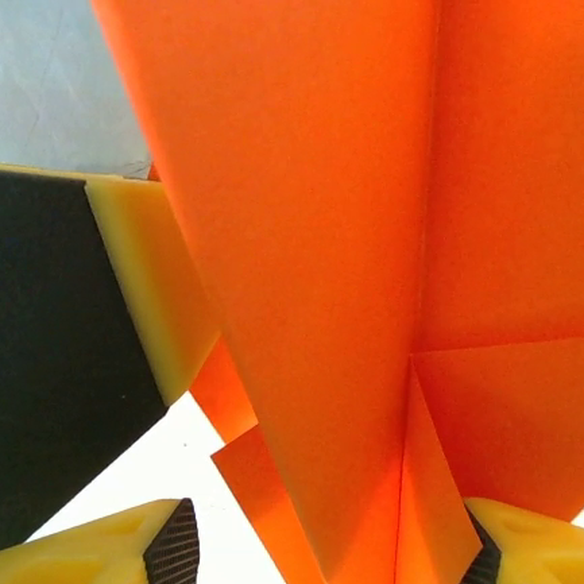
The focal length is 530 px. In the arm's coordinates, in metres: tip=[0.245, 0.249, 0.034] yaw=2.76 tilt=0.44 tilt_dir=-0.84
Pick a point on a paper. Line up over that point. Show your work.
Paper: at (426, 270)
Spot straight below the gripper: (320, 525)
Error right in the image ≈ 0.013 m
Error up in the image ≈ 0.043 m
Image right, in the arm's axes = (cos(yaw), sin(yaw)) = (cos(2.76), sin(2.76)) = (-0.928, 0.372)
Image up, in the arm's axes = (-sin(yaw), cos(yaw)) = (-0.372, -0.928)
Move = error right × image right + error up × image up = 0.013 × (-0.928, 0.372) + 0.043 × (-0.372, -0.928) = (-0.028, -0.035) m
Goal = tip + move = (0.245, 0.249) + (-0.028, -0.035) = (0.217, 0.214) m
Length of the move = √((-0.028)² + (-0.035)²) = 0.045 m
Lined up to begin with (within 0.02 m)? 0.045 ≥ 0.02, so no
